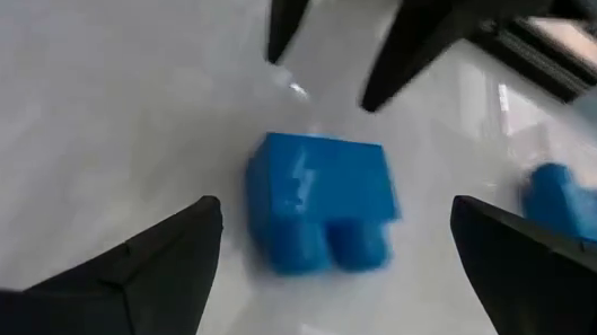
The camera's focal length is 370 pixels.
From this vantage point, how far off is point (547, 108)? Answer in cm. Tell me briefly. Looks like 34.5 cm.
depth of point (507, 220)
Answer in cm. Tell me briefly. Approximately 8.5 cm.
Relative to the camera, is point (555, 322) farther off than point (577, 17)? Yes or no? No.
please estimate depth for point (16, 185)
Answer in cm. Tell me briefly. About 14.1 cm from the camera.
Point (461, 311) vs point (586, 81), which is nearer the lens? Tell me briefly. Closer: point (461, 311)
